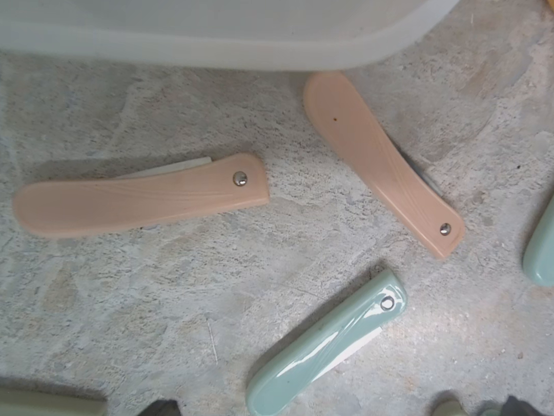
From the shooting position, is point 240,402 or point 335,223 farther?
point 240,402

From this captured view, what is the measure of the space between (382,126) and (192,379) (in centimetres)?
14.8

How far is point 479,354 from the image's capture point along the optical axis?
174 mm

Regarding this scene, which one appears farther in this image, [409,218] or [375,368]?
[375,368]

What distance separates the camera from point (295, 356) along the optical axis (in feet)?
0.552

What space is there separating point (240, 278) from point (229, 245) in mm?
16

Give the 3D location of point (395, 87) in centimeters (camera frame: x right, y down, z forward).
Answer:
(5.4, -5.1, 14.9)

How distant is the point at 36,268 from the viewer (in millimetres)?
172

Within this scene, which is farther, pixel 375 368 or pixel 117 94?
pixel 375 368

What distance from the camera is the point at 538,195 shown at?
155 millimetres

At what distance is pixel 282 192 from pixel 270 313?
2.26 inches

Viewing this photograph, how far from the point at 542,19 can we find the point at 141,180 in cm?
18.7

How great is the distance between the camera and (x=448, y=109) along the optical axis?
14.9 centimetres

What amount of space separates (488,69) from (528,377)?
6.48 inches

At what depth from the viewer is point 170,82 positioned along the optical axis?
15.3 cm

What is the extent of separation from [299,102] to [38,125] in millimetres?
104

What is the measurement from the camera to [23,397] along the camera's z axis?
17.9cm

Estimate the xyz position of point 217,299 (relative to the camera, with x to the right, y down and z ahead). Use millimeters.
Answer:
(-27, 41, 173)

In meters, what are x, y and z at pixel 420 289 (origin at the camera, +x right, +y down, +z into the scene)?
(0.075, 0.040, 0.168)

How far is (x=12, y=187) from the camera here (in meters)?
0.165

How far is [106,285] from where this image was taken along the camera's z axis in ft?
0.568
